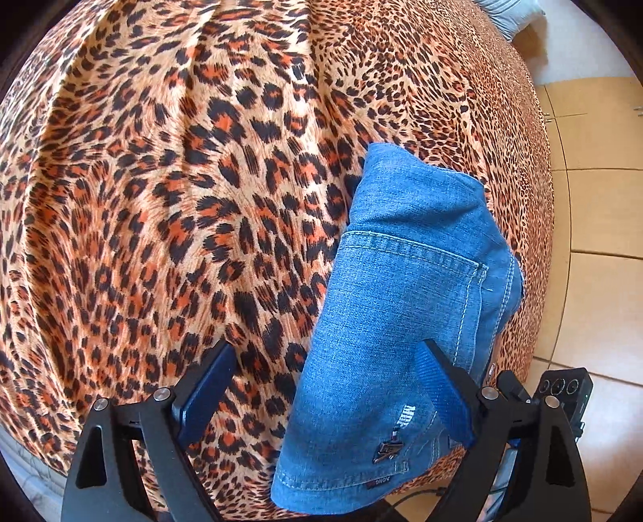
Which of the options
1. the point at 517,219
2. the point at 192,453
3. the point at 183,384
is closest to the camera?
the point at 183,384

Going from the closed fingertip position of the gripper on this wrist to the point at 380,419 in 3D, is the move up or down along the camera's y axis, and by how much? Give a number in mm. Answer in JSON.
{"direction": "down", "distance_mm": 45}

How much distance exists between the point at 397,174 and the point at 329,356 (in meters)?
0.094

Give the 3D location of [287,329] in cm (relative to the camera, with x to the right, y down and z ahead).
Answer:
(-1.9, 3.0, 12.8)

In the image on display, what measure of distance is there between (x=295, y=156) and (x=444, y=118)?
0.528 feet

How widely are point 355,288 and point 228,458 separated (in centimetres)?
13.2

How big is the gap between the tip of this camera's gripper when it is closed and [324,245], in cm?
4.9

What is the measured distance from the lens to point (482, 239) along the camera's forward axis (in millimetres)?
125

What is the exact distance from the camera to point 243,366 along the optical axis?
11.8cm

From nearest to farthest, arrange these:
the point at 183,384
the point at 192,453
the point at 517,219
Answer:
the point at 183,384 → the point at 192,453 → the point at 517,219

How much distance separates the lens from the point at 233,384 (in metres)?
0.115

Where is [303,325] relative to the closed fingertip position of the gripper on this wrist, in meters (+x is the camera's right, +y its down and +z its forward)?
(-0.011, -0.006, 0.002)

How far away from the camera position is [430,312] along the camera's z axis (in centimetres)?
11.8

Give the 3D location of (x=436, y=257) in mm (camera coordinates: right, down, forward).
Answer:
(57, -8, 117)

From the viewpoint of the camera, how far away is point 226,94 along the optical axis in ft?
0.329

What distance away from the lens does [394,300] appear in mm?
110

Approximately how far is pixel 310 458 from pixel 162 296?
0.367ft

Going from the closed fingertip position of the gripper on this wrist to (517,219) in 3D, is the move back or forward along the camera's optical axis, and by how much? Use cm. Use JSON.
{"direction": "forward", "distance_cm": 14.8}

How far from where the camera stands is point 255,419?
0.121 meters

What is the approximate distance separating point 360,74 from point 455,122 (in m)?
0.119

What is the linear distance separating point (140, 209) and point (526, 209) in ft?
1.553

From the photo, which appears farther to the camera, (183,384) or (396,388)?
(396,388)

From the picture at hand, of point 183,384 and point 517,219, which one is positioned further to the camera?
point 517,219

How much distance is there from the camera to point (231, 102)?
102mm

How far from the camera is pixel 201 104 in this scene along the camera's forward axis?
0.096 m

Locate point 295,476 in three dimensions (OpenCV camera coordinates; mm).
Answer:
(-16, 115, 104)
